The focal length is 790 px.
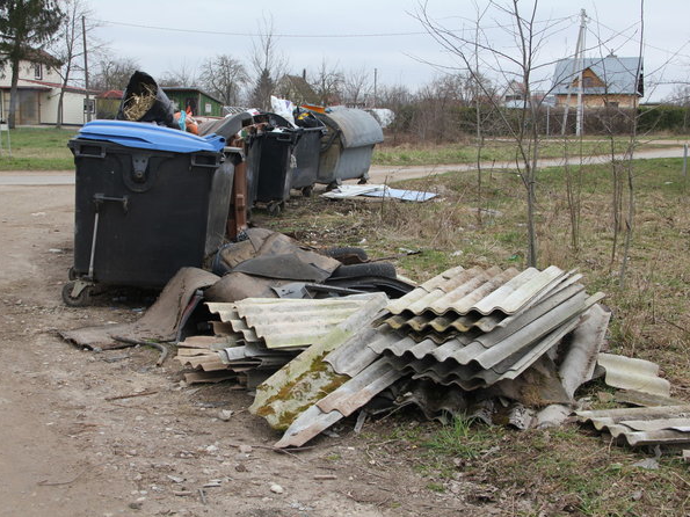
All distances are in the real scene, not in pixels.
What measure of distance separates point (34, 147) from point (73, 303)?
24149mm

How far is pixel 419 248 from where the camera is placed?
931 centimetres

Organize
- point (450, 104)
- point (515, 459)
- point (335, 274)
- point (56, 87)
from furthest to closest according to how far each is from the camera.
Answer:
1. point (56, 87)
2. point (450, 104)
3. point (335, 274)
4. point (515, 459)

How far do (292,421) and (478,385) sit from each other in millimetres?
1003

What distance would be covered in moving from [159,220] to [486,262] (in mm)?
3559

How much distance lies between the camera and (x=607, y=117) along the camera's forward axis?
7889 millimetres

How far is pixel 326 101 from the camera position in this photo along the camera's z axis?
1233 inches

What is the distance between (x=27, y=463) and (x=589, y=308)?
12.2 ft

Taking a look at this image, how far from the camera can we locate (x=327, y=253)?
7.50m

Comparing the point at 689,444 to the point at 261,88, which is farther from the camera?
the point at 261,88

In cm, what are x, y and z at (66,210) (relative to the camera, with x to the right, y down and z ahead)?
(-438, -76, 1241)

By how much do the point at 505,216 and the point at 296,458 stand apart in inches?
356

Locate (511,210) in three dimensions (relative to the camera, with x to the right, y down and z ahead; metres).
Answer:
(2.78, -0.80, 13.14)

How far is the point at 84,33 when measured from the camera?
52.0 m

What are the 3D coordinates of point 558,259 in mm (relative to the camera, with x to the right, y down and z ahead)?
(2260, 6, 8353)

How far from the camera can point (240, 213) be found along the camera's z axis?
9.25 m

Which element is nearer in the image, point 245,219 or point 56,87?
point 245,219

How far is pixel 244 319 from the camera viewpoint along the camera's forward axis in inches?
203

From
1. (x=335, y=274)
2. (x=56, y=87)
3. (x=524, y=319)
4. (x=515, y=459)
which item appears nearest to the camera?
(x=515, y=459)

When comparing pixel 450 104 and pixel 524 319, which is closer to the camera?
pixel 524 319

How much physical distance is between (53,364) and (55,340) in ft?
1.95

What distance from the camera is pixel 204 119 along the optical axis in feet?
34.8

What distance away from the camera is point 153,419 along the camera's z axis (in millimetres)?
4405
